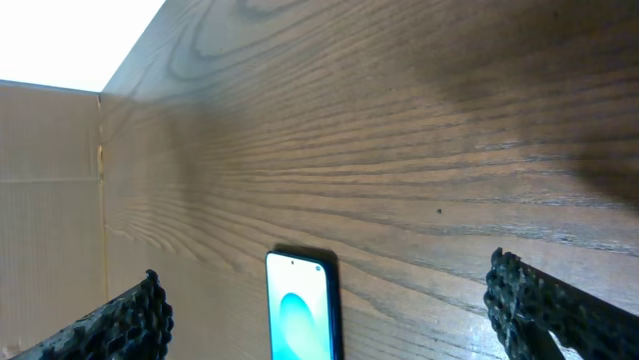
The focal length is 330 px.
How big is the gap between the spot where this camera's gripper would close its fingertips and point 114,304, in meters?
0.05

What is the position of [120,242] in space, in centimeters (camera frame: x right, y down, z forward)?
(-41.8, 13.6, 68.4)

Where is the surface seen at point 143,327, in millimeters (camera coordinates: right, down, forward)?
(-46, 40, 85)

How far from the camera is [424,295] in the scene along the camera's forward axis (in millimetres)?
168

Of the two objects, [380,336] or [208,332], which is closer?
[380,336]

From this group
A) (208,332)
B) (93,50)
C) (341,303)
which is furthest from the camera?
(93,50)

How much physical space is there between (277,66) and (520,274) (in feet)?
0.74

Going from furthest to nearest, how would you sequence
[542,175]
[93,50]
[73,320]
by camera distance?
[73,320] > [93,50] > [542,175]

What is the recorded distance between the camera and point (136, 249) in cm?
59.0

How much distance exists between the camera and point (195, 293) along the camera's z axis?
1.291 ft

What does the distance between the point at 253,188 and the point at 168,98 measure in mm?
246

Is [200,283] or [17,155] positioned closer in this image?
[200,283]

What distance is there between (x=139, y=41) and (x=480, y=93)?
583 millimetres

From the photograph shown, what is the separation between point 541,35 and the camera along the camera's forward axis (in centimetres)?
12.8

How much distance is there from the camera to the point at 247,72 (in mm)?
291

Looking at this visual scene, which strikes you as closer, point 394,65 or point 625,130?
point 625,130

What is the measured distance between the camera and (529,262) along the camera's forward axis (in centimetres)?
13.3

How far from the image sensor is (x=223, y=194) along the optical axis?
33.1 cm

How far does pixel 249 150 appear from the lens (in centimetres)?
29.3

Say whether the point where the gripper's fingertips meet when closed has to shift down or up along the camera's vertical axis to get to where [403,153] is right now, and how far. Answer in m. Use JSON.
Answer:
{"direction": "up", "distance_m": 0.048}

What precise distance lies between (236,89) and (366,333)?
9.28 inches

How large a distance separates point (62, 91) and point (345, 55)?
86.5cm

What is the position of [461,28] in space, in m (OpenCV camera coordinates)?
(0.068, -0.070, 0.151)

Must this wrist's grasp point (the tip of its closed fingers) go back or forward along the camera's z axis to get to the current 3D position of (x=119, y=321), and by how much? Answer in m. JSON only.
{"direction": "back", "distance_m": 0.019}

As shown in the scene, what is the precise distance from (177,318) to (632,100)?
19.65 inches

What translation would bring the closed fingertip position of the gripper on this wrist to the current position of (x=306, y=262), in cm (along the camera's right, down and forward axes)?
(-0.7, 2.4, 13.3)

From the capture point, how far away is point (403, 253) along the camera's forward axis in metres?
0.18
